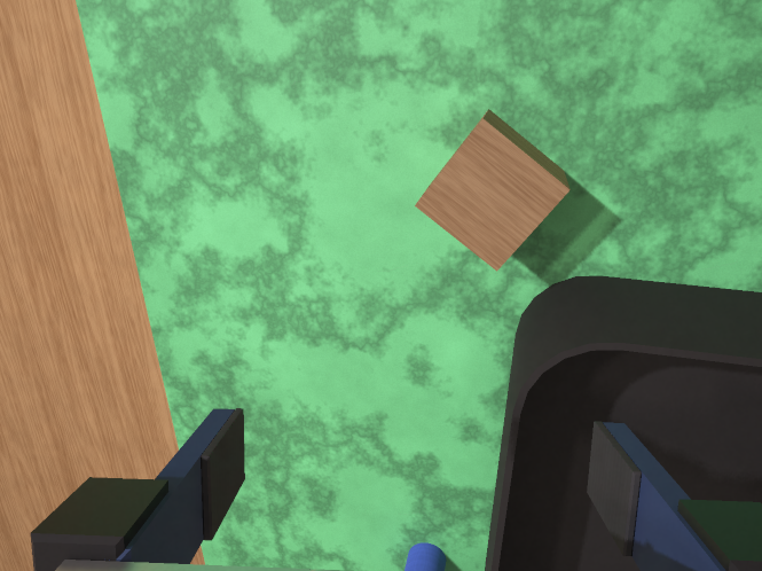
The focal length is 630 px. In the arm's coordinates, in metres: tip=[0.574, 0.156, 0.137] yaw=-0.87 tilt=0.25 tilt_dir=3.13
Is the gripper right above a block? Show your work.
Block: pixel (494, 190)
Spot straight below the gripper: (473, 241)
Gap right in the picture ≈ 0.011 m
Gap up in the picture ≈ 0.041 m
Picture right, in the arm's axes = (cos(yaw), sin(yaw)) = (cos(-0.87), sin(-0.87)) = (0.645, -0.764)
Picture up, in the arm's axes = (-sin(yaw), cos(yaw)) = (0.764, 0.645)
Move = gap right · picture right + gap up · picture up = 0.011 · (0.645, -0.764) + 0.041 · (0.764, 0.645) = (0.038, 0.018) m
New position = tip + move = (0.574, 0.156) + (0.038, 0.018) = (0.612, 0.174) m
Length of the move = √(0.038² + 0.018²) = 0.042 m
Lined up (within 0.02 m)? 0.042 ≥ 0.02, so no
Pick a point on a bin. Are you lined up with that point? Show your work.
Bin: pixel (661, 401)
Spot straight below the gripper: (473, 241)
Gap right in the picture ≈ 0.118 m
Gap up in the picture ≈ -0.089 m
Picture right, in the arm's axes = (cos(yaw), sin(yaw)) = (cos(-0.87), sin(-0.87)) = (0.645, -0.764)
Picture up, in the arm's axes = (-sin(yaw), cos(yaw)) = (0.764, 0.645)
Move = gap right · picture right + gap up · picture up = 0.118 · (0.645, -0.764) + (-0.089) · (0.764, 0.645) = (0.008, -0.148) m
New position = tip + move = (0.574, 0.156) + (0.008, -0.148) = (0.582, 0.008) m
Length of the move = √(0.008² + (-0.148)²) = 0.148 m
Lined up (within 0.02 m)? 0.148 ≥ 0.02, so no
